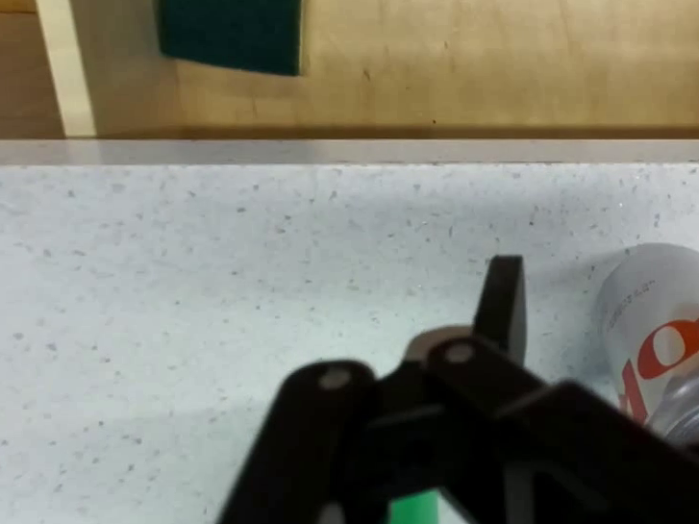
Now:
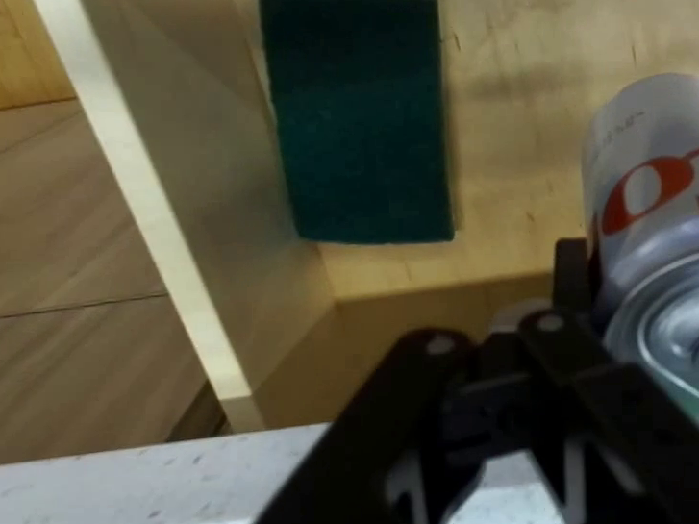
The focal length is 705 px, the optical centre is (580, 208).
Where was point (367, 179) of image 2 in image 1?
[229, 7]
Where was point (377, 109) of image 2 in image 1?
out of view
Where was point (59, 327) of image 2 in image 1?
out of view
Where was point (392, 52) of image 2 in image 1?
out of view
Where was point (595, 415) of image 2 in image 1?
on the gripper
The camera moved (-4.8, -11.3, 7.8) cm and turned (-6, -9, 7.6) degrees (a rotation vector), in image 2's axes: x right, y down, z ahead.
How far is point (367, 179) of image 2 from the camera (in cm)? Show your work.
Match in image 1: (229, 7)
Lens distortion: small
Corrected for the turn = (229, 7) rotated by (6, 9, -7.6) degrees = (323, -19)
Shift in y = -19 - 179 = -198 px
Pixels from centre = -19 - 208 = -227 px
Depth = (focal length * move down - pixels from centre * move ahead) / shift = (705 * (-11.3) - (-227) * 7.8) / (-198) = (-7966.5 - (-1770.6)) / (-198) = -6195.9 / (-198) = 31.3 cm
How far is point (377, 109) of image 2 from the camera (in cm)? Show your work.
Match in image 1: out of view, so can't triangulate
Estimated depth ≈ 30.3 cm
